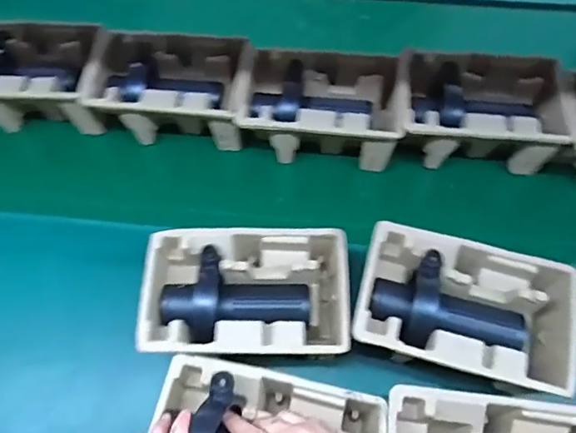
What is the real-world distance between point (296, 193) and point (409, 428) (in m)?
0.387

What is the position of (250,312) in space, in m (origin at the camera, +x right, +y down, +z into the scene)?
(-0.042, 0.109, 0.559)

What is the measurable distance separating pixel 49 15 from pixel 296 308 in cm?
116.6

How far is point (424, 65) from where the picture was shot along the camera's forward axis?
69.4 centimetres

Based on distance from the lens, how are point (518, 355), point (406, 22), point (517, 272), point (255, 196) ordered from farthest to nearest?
point (406, 22) > point (255, 196) > point (517, 272) > point (518, 355)

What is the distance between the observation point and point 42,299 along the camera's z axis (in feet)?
2.418

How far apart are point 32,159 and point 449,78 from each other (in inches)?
27.30

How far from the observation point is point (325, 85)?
704mm

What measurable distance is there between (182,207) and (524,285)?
1.747 ft

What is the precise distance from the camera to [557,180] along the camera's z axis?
82.8 centimetres

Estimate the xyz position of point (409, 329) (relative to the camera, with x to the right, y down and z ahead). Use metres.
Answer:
(0.133, 0.123, 0.537)

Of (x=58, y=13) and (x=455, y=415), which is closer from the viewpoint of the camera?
(x=455, y=415)

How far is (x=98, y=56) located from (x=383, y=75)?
0.408 m

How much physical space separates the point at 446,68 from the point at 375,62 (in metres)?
0.099

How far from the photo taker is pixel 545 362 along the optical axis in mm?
536

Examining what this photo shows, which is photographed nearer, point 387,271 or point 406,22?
point 387,271

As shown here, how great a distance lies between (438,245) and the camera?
1.865ft

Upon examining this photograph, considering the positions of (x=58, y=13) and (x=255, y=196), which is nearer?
(x=255, y=196)

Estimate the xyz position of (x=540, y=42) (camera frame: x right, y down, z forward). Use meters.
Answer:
(0.657, -0.454, 1.285)

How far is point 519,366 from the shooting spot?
49.8 centimetres

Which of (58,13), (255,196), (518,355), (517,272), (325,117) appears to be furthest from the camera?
(58,13)

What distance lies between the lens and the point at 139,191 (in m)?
0.838

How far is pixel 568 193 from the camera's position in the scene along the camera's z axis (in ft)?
2.774
